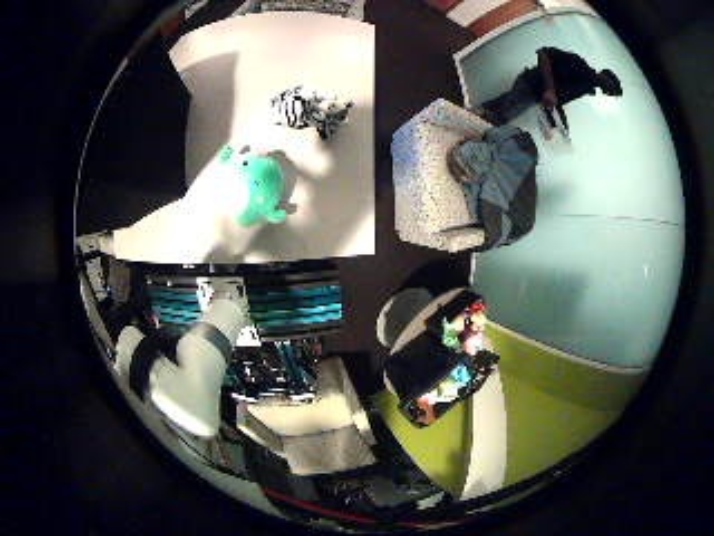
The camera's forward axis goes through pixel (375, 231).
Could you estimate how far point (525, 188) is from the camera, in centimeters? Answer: 80.8 centimeters
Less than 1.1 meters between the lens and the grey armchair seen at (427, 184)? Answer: Yes
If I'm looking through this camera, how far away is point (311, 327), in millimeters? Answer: 381 millimeters
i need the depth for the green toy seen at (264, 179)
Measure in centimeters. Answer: 22.6 centimeters
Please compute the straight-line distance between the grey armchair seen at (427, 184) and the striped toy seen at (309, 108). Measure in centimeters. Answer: 71.2 centimeters
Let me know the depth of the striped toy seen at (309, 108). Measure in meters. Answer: 0.261 meters
